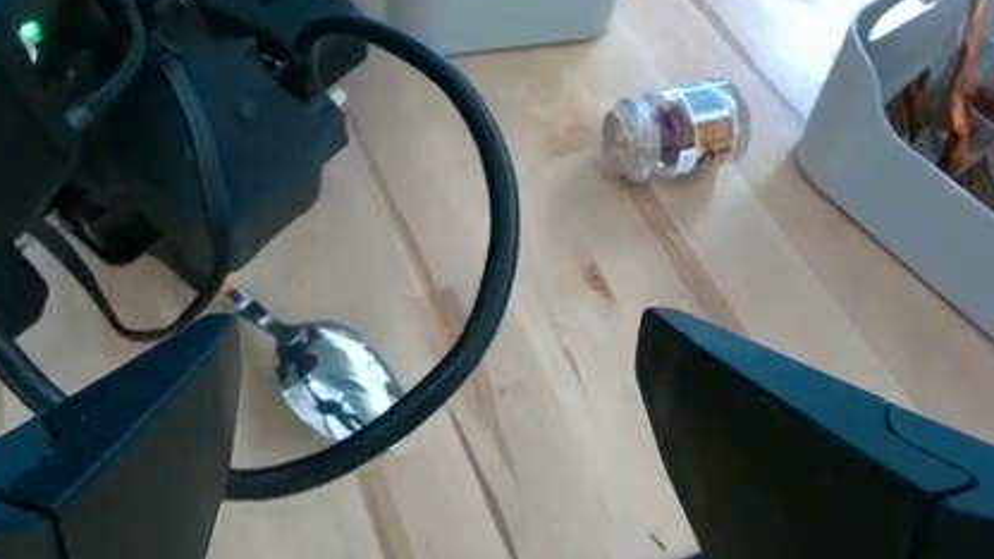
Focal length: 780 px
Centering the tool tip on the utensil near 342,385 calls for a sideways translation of one inch left.
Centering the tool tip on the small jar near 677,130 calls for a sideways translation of five inches right.
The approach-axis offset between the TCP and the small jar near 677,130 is ten inches.
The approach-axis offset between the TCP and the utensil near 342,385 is seven inches.
